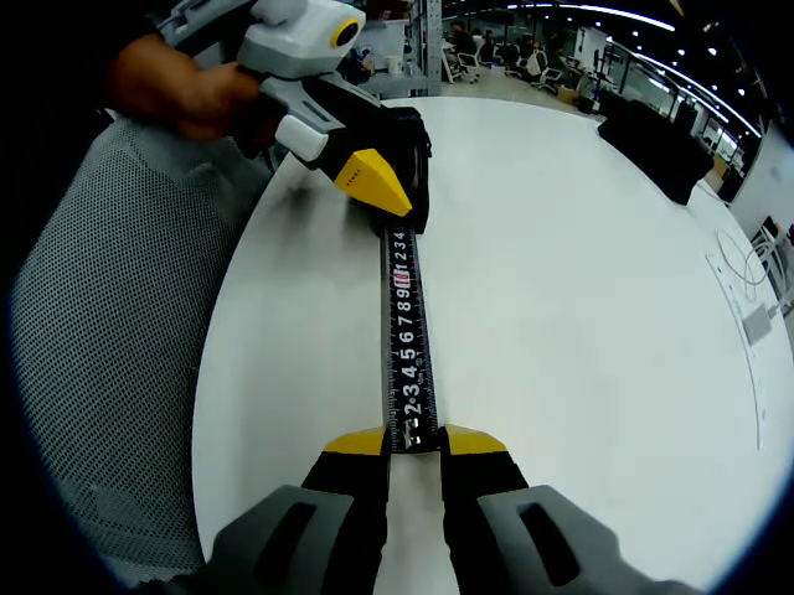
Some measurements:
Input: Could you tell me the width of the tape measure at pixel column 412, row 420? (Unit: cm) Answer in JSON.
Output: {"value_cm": 2.3}
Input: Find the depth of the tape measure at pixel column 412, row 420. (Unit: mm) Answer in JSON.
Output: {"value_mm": 115}
